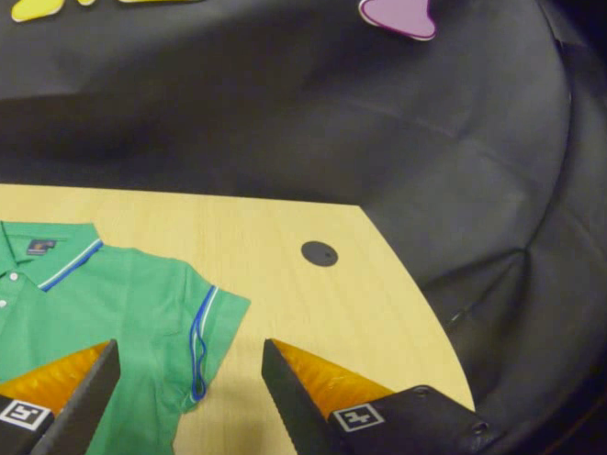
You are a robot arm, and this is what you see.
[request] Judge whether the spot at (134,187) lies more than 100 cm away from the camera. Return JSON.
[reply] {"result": false}
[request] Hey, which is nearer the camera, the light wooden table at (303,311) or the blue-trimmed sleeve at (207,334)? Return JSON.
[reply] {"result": "blue-trimmed sleeve"}
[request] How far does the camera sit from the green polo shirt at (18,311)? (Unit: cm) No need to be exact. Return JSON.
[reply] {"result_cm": 17}
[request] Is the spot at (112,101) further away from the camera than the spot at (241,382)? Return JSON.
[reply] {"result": true}
